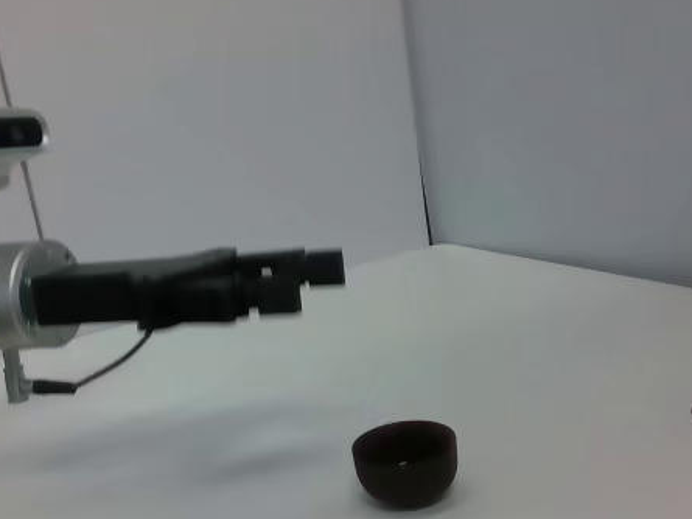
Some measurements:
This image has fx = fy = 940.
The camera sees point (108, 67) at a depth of 83.1 centimetres.
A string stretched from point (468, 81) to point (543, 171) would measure 12.0 centimetres.
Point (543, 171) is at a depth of 85.6 centimetres.
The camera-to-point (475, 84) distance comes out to 90.3 centimetres.
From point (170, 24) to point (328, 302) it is 28.7 centimetres.
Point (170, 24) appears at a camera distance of 85.0 centimetres.
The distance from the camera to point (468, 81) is 90.8 centimetres.
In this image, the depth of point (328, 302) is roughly 85.6 centimetres.
